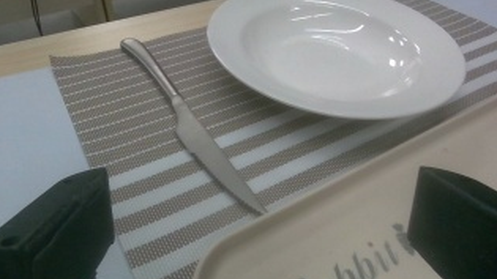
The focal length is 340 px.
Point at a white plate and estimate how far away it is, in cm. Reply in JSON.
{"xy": [344, 54], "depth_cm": 32.2}
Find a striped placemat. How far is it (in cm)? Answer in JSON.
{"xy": [291, 148], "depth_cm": 24.6}
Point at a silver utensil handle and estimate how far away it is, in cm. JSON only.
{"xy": [133, 46], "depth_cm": 31.6}
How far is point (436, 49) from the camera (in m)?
0.29
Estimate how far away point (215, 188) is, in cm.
22.1
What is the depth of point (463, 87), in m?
0.30
